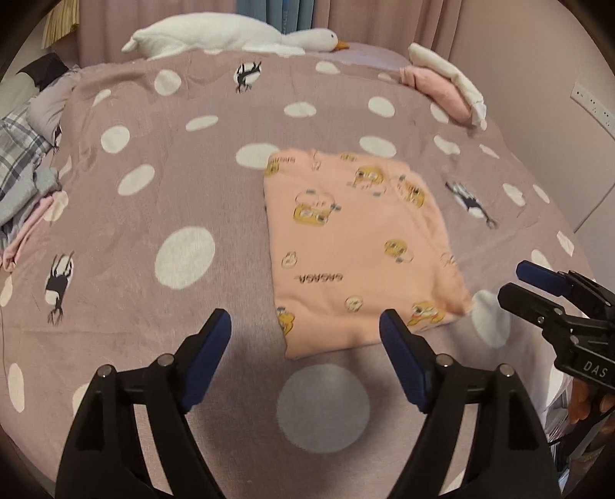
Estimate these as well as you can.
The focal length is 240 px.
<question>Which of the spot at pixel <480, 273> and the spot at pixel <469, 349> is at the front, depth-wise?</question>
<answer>the spot at pixel <469, 349></answer>
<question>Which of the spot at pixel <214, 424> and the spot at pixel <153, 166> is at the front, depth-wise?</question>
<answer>the spot at pixel <214, 424></answer>
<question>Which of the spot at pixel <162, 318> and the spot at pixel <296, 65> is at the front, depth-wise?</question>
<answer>the spot at pixel <162, 318></answer>
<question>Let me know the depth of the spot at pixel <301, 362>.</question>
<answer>161 millimeters</answer>
